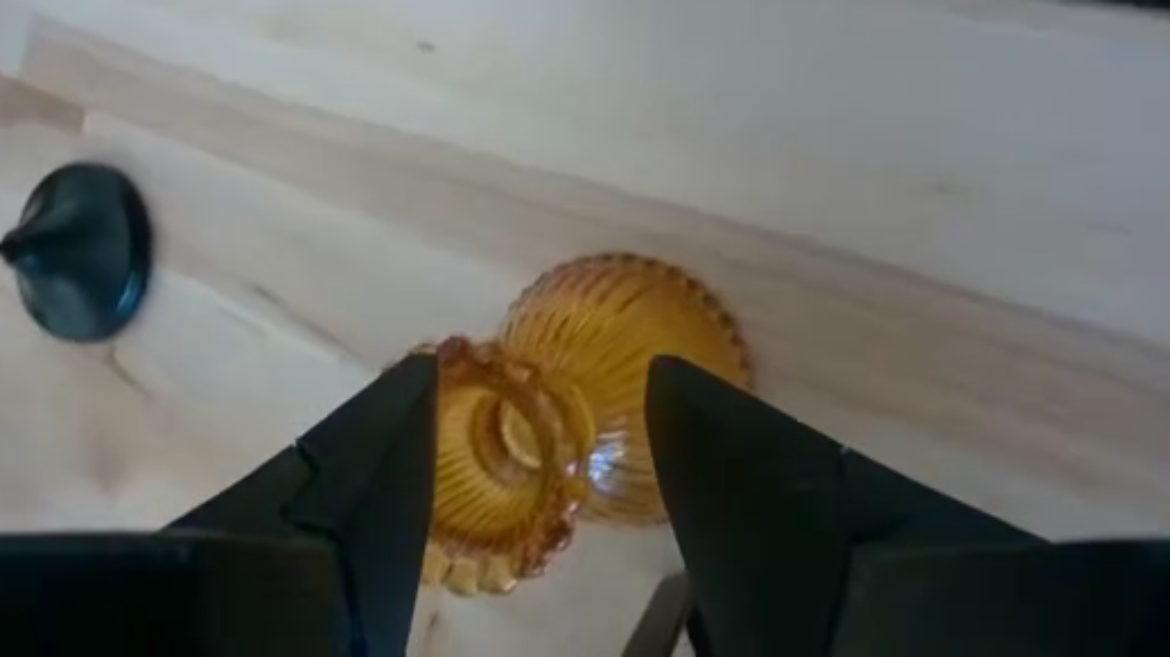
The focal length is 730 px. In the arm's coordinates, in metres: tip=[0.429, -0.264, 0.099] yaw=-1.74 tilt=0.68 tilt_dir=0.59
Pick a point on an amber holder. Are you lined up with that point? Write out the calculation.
Amber holder: pixel (620, 333)
Where the gripper would land if it went straight down: (551, 384)
Gap right in the image ≈ -0.001 m
Gap up in the image ≈ 0.008 m
Image right, in the arm's axes = (cos(yaw), sin(yaw)) = (cos(-1.74), sin(-1.74)) = (-0.168, -0.986)
Image up, in the arm's axes = (-sin(yaw), cos(yaw)) = (0.986, -0.168)
Move = gap right · image right + gap up · image up = -0.001 · (-0.168, -0.986) + 0.008 · (0.986, -0.168) = (0.008, 0.000) m
Target = tip + move = (0.429, -0.264) + (0.008, 0.000) = (0.437, -0.264) m
Length of the move = √(0.008² + 0.000²) = 0.008 m
Lined up (within 0.02 m)? 0.008 < 0.02, so yes
